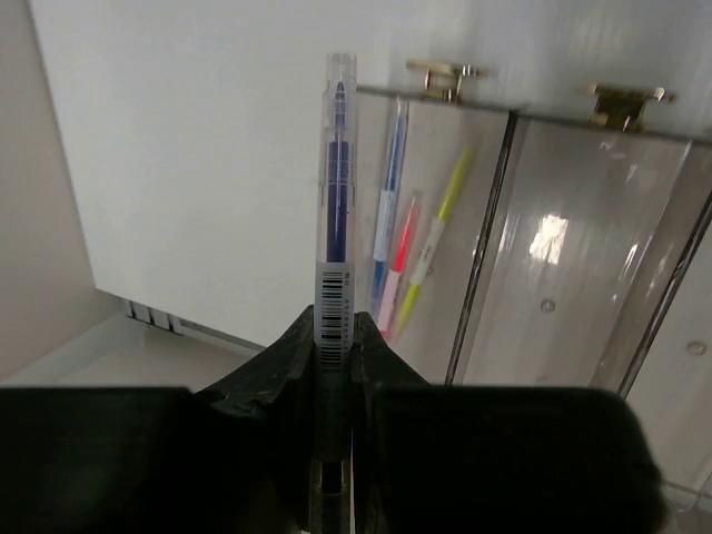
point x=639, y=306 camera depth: 10 inches
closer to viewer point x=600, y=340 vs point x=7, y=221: Point x=600, y=340
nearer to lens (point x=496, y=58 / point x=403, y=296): Point x=496, y=58
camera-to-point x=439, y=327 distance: 12 inches
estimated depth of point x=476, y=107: 10 inches
